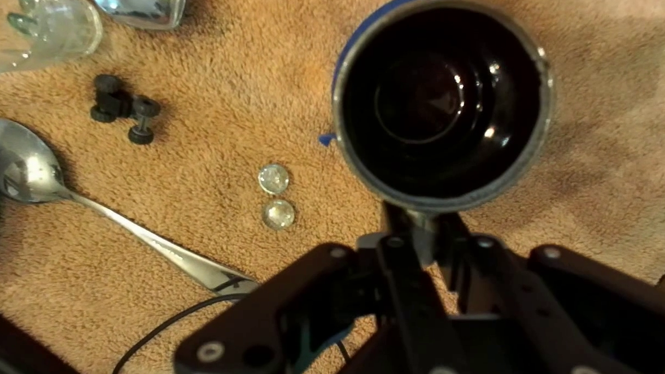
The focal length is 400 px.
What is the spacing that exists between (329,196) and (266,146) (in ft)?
0.163

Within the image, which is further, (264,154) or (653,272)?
(653,272)

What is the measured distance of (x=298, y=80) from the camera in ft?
0.761

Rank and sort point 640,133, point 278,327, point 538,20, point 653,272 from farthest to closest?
point 653,272
point 640,133
point 538,20
point 278,327

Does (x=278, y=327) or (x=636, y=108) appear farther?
(x=636, y=108)

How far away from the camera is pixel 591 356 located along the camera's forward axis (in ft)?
0.237

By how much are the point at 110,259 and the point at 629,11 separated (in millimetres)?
348

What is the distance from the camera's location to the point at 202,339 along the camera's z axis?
8.7 centimetres

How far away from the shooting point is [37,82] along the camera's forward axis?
226mm

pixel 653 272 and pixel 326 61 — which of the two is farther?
pixel 653 272

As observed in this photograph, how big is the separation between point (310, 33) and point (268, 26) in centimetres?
2.3

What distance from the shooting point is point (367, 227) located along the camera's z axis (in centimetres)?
25.8

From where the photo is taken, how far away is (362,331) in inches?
10.92

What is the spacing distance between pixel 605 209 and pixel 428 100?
168 mm

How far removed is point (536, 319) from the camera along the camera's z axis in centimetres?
8.5

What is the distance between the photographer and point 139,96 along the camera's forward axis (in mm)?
229

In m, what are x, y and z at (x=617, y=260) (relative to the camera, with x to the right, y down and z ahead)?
(0.197, 0.051, 0.273)

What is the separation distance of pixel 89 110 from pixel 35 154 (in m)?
0.041

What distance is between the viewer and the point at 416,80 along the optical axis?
0.178 m

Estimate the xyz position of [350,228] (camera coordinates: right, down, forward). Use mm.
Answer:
(12, 27, 258)

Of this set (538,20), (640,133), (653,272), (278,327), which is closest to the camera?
(278,327)

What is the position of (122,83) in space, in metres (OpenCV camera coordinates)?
(-0.118, -0.058, 0.227)
